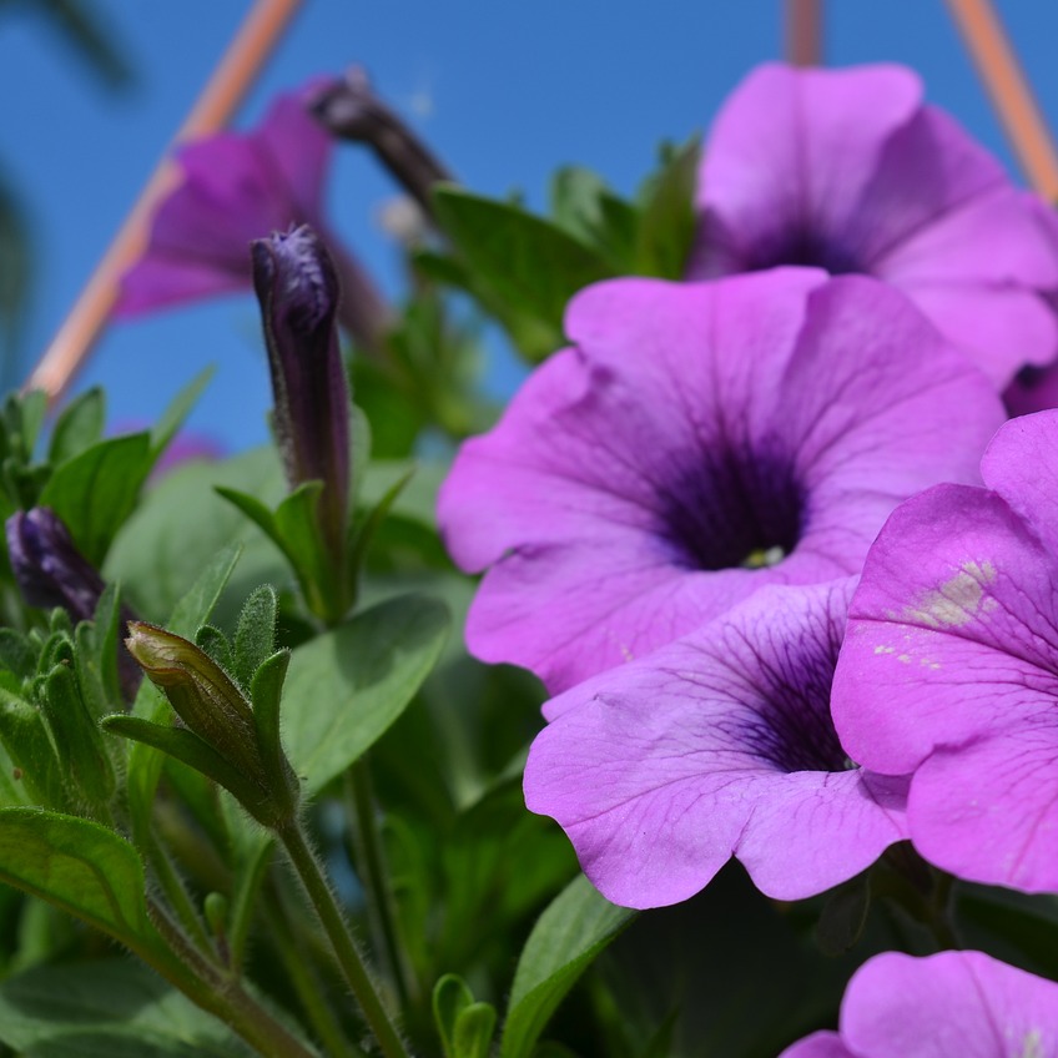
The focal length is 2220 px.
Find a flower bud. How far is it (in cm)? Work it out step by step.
Position in the image: (306, 366)
Edges: (290, 232), (334, 549)
Size in pixels = √((334 - 290)² + (549 - 232)²) = 320 px
Actual size ≈ 4.0 cm
Distance from the camera = focal length × actual size / size in pixels = 2220 × 4.0 / 320 = 27.8 cm
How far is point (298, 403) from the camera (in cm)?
27.8
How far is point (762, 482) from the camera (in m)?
0.286
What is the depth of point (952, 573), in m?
0.217
